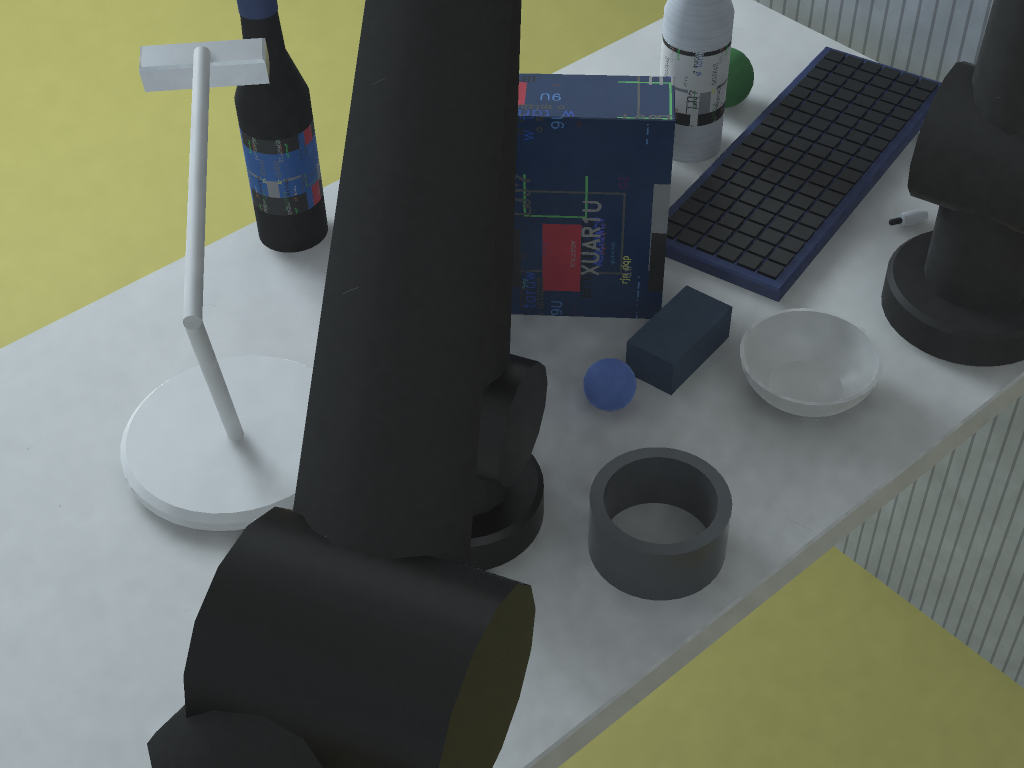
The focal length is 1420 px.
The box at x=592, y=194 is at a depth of 106.1 centimetres.
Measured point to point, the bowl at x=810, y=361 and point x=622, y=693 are 33.6 centimetres apart.
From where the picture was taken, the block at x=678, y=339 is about 108.0 centimetres away.
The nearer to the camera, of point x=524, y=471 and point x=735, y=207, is point x=524, y=471.
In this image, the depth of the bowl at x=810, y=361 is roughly 110.0 centimetres.
